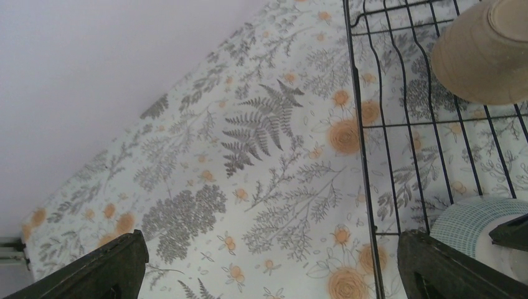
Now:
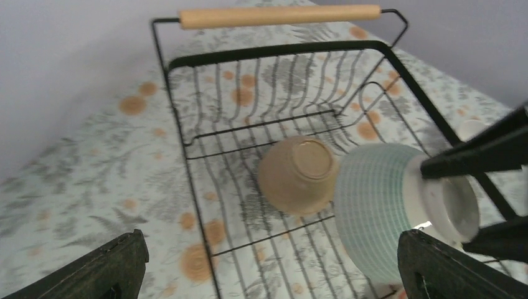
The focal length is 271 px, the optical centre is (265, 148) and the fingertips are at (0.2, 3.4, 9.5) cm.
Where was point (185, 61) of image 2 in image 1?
out of view
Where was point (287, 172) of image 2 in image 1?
[477, 42]
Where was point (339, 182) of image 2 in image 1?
out of view
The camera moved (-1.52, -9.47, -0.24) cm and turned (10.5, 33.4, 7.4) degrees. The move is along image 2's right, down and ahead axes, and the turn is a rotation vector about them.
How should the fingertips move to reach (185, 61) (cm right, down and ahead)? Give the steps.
Same point in image 1: out of view, so can't triangulate
Estimated depth ≈ 28.9 cm
Right of the camera = (x - centre x) * depth / focal length = (185 - 265) * 28.9 / 271 = -8.5 cm
Down from the camera = (y - centre y) * depth / focal length = (61 - 148) * 28.9 / 271 = -9.3 cm
Offset = (right, down, depth) - fingertips = (-8.5, -9.3, 28.9) - (0.2, 3.4, 9.5) = (-8.7, -12.7, 19.4) cm
Is that point where the fingertips would close? no
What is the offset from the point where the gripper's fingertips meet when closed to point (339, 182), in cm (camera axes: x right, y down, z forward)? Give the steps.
Same point in image 1: out of view, so can't triangulate
Estimated depth ≈ 19.9 cm
Right of the camera = (x - centre x) * depth / focal length = (339 - 265) * 19.9 / 271 = 5.4 cm
Down from the camera = (y - centre y) * depth / focal length = (182 - 148) * 19.9 / 271 = 2.5 cm
Offset = (right, down, depth) - fingertips = (5.4, 2.5, 19.9) - (0.2, 3.4, 9.5) = (5.2, -0.9, 10.4) cm
Is that point where the fingertips would close? no
